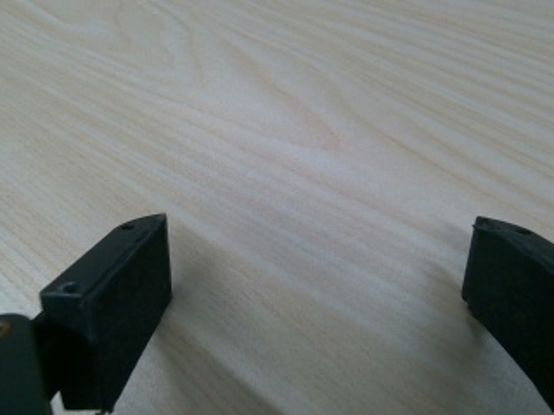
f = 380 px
camera depth of the surface at <405, 85>: 13.9 cm
nearest pick (the surface at <210, 97>, the surface at <99, 396>): The surface at <99, 396>
the surface at <78, 184> observed depth: 11.9 cm
depth to the surface at <414, 313>: 9.8 cm
